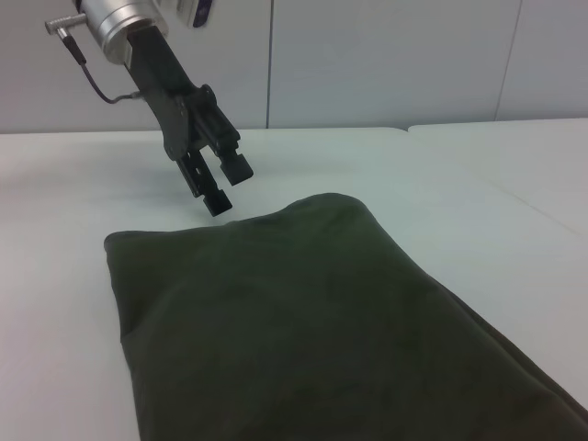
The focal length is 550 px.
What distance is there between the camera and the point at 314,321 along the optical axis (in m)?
0.372

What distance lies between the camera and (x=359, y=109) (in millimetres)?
840

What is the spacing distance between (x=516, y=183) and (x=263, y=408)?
47.7 centimetres

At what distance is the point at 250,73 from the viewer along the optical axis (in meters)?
0.766

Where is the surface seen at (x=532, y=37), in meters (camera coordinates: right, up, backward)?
(0.362, 0.289, -0.874)

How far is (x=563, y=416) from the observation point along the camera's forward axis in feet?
1.007

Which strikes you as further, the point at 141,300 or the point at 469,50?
the point at 469,50

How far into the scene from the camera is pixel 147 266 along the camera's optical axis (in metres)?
0.420

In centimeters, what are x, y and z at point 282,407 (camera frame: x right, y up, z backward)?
(-0.9, -9.9, -30.0)

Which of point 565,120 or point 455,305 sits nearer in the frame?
point 455,305

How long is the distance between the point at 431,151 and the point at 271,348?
0.483 metres

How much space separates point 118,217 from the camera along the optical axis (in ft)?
1.682

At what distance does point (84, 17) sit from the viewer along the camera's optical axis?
0.484m

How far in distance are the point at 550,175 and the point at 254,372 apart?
20.39 inches

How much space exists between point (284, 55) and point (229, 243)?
396 mm

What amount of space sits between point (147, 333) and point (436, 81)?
0.662m

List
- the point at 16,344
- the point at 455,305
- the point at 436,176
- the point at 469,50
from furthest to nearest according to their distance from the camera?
the point at 469,50, the point at 436,176, the point at 455,305, the point at 16,344

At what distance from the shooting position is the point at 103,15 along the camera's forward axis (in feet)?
1.545

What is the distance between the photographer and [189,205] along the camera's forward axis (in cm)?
54.6

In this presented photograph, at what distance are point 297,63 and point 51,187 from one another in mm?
378

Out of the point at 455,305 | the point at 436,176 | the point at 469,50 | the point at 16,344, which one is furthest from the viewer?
the point at 469,50

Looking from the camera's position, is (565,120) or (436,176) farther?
(565,120)

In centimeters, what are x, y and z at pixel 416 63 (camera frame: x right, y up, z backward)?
(17.5, 23.7, -83.5)
